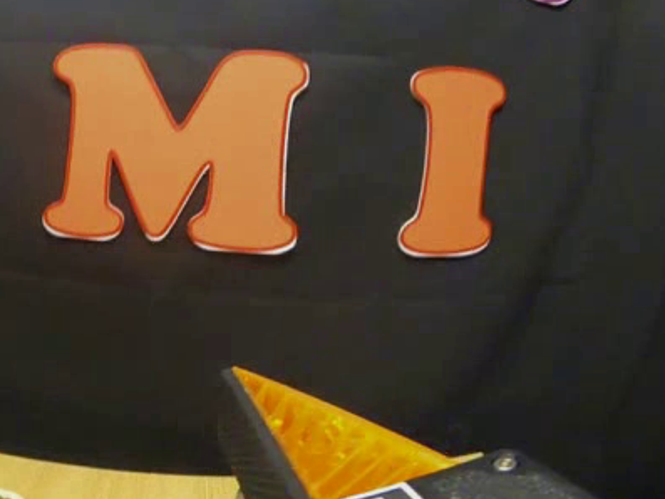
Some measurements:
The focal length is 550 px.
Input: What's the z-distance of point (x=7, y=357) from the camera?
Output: approx. 0.722m
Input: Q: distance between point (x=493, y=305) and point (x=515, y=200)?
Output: approx. 0.176m
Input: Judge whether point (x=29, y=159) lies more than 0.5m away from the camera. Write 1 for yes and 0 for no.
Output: 1
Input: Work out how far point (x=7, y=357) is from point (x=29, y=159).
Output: approx. 0.357m
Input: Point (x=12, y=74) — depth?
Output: approx. 0.640m
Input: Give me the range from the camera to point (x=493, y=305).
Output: approx. 0.827m
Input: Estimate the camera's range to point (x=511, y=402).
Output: approx. 0.879m
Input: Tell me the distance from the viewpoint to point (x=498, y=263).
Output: approx. 0.814m
